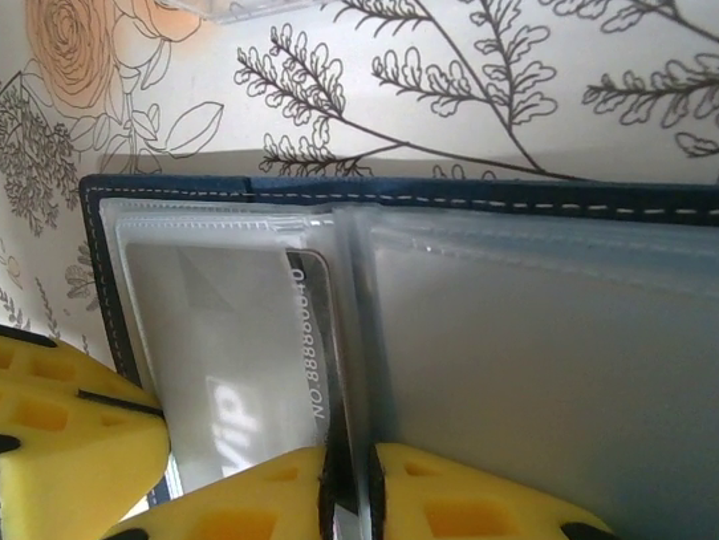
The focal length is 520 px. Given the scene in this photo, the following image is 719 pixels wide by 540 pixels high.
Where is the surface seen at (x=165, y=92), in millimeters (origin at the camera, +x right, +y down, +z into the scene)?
(-41, -37, 107)

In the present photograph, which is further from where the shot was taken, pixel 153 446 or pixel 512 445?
pixel 153 446

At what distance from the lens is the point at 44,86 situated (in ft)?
0.44

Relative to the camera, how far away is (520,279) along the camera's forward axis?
0.07 m

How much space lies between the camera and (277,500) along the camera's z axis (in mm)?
70

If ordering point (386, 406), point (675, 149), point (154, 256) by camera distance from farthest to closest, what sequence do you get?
point (154, 256)
point (386, 406)
point (675, 149)

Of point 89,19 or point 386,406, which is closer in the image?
point 386,406

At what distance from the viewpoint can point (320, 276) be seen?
0.266 ft

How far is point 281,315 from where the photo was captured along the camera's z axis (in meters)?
0.09

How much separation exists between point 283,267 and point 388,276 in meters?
0.02

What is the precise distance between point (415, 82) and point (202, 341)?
64 mm

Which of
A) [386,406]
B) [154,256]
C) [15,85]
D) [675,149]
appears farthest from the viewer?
[15,85]

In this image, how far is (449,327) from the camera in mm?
73

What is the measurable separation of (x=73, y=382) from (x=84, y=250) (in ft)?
0.14

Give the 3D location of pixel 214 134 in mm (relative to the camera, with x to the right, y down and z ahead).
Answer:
(-29, -27, 102)

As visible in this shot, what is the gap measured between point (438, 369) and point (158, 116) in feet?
0.26

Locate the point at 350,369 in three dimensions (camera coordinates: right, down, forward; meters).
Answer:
(-0.001, 0.016, 0.084)

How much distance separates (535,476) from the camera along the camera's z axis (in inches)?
2.86

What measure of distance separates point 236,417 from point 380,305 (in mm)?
44

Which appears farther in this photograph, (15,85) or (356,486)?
(15,85)

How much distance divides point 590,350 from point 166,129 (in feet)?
0.30

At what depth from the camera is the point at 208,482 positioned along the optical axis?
11.6 cm

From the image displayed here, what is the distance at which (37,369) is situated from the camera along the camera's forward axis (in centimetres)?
12.0
